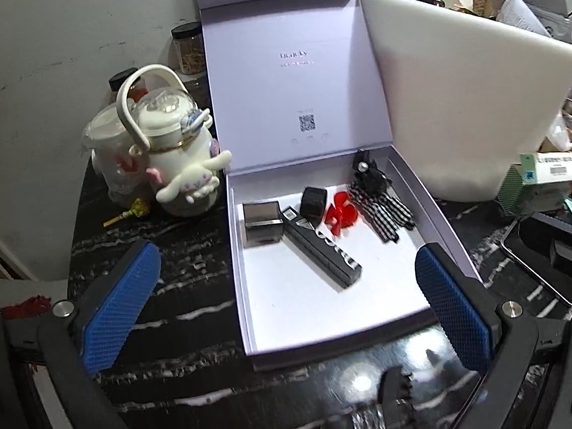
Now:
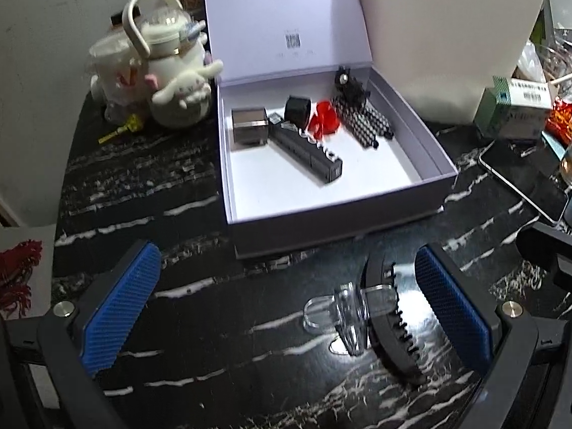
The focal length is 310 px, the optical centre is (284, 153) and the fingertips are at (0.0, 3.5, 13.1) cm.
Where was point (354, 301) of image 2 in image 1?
[371, 413]
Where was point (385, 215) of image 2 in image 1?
[405, 323]
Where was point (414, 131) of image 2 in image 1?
[436, 226]
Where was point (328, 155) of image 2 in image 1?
[347, 261]
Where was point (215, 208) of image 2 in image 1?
[229, 314]
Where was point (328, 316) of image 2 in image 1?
[346, 427]
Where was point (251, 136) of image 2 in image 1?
[264, 235]
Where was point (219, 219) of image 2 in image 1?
[234, 327]
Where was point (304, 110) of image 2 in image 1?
[320, 204]
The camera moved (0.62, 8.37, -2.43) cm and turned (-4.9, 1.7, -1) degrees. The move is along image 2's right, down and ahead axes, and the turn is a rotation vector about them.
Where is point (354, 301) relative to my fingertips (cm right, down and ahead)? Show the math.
Same point in image 1: (371, 413)
Lens distortion: too large to triangulate
Depth by eye ≈ 22.3 cm
Right of the camera ≈ 5.6 cm
Down from the camera ≈ 11.8 cm
From the fingertips = (right, down, depth) - fingertips = (5.6, 11.8, 22.3) - (0.0, 3.5, 13.1) = (5.6, 8.3, 9.2) cm
Between the fingers? no
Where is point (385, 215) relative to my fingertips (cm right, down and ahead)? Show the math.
Same point in image 1: (405, 323)
Lens distortion: too large to triangulate
Depth by eye ≈ 28.4 cm
Right of the camera ≈ 9.7 cm
Down from the camera ≈ 6.0 cm
From the fingertips = (right, down, depth) - fingertips = (9.7, 6.0, 28.4) - (0.0, 3.5, 13.1) = (9.7, 2.5, 15.3) cm
Between the fingers? no
